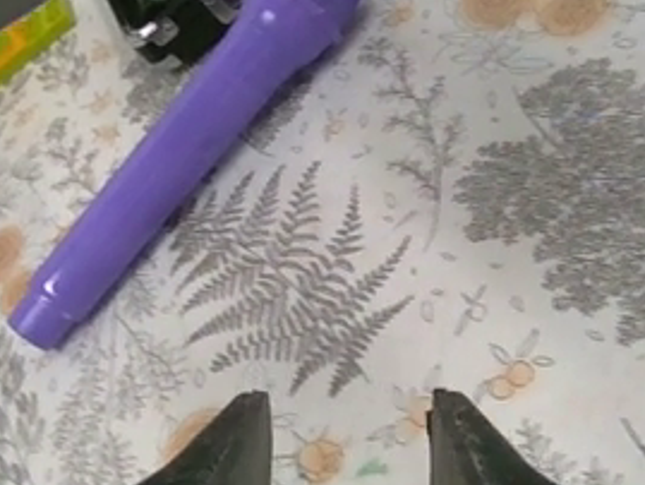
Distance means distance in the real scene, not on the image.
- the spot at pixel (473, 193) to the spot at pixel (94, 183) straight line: 23.1 cm
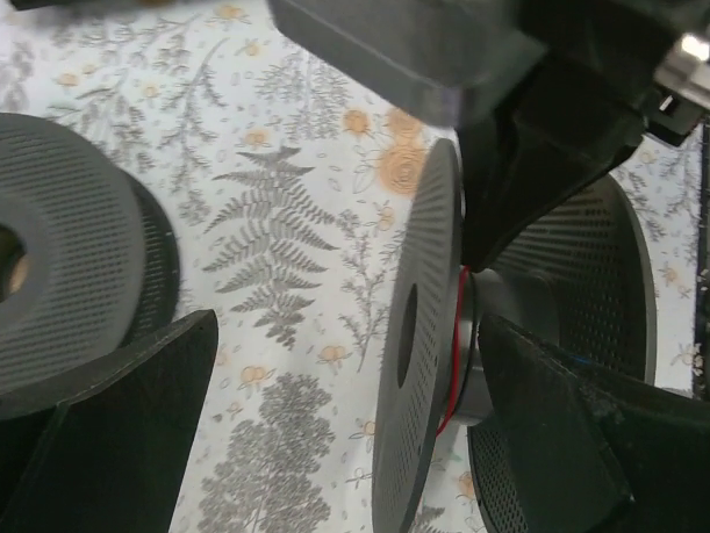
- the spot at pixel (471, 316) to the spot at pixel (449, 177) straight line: 6.7 cm
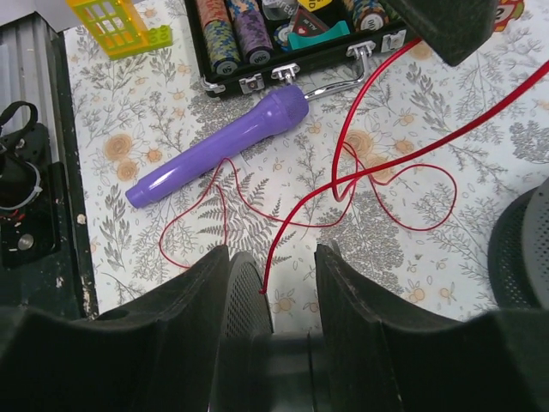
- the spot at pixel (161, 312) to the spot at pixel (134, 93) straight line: 46.9 cm
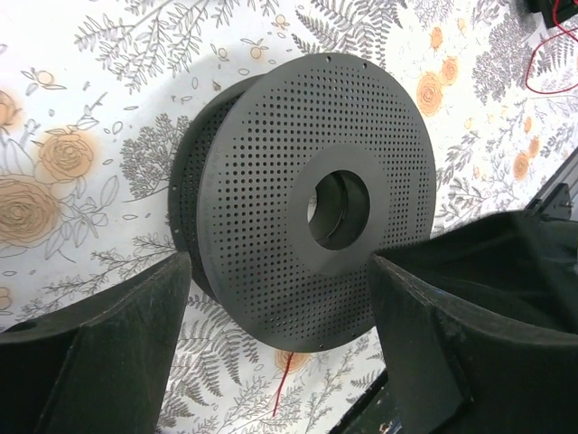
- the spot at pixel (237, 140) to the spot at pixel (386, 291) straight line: 11.3 cm
